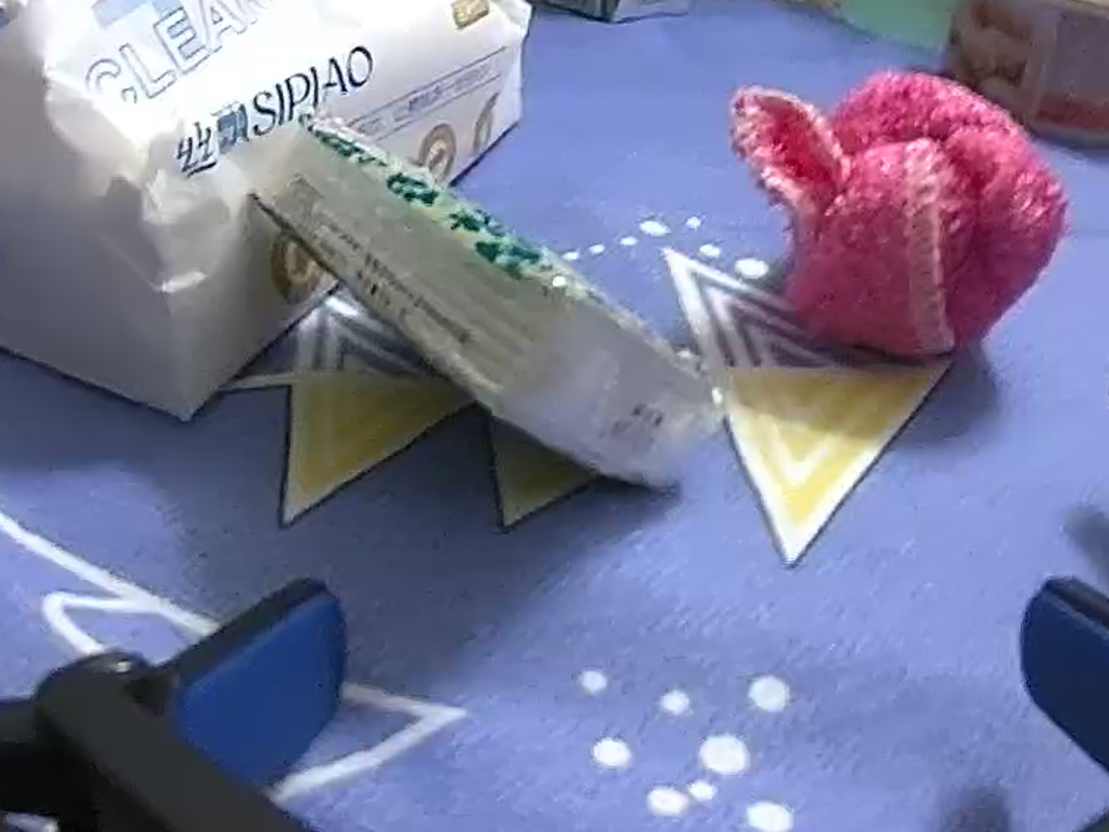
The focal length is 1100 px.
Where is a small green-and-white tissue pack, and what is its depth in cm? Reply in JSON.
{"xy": [487, 295], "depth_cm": 15.2}
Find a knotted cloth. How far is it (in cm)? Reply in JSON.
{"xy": [898, 232], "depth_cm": 20.9}
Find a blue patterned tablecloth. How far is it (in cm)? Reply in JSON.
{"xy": [522, 590], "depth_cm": 16.4}
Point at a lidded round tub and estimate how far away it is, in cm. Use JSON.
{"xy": [1062, 40], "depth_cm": 35.4}
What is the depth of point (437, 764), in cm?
13.6
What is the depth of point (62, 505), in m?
0.158
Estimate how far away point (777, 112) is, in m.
0.215
